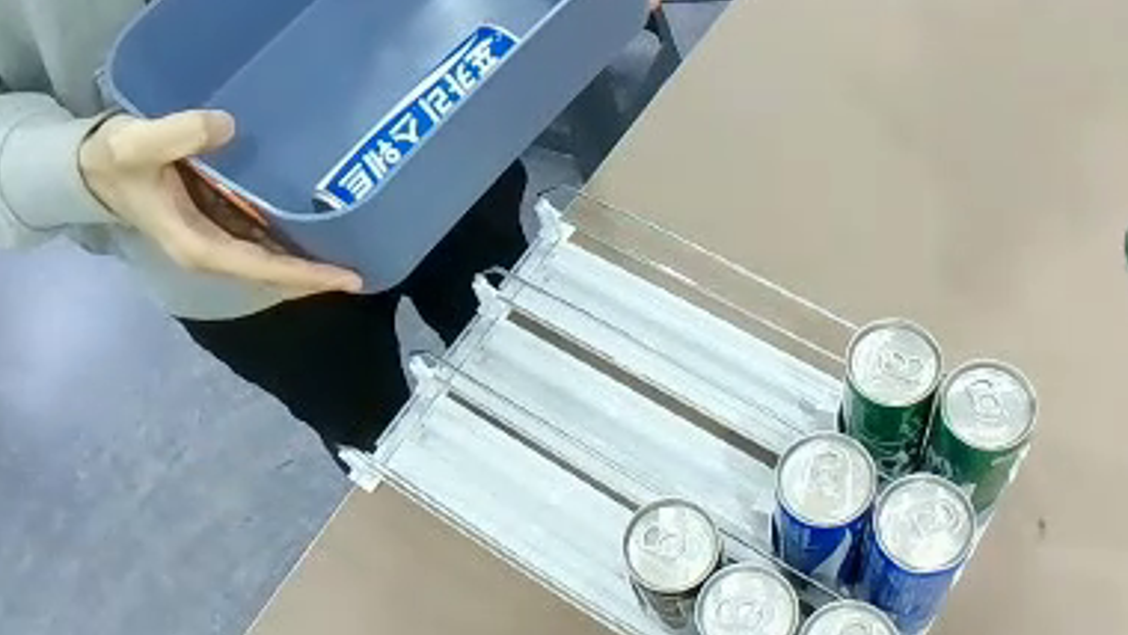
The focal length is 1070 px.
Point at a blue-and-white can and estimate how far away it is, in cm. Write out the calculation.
Pixel: (918, 547)
Edges: (870, 527), (954, 572)
Size in the image = sqrt((954 - 870)**2 + (572 - 527)**2) = 95 px
True size ~ 4.8 cm
Depth = focal length * true size / size in the image = 1070 * 4.8 / 95 = 54.1 cm
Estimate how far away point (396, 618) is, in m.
0.682
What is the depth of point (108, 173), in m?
0.490
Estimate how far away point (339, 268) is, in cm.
53.2
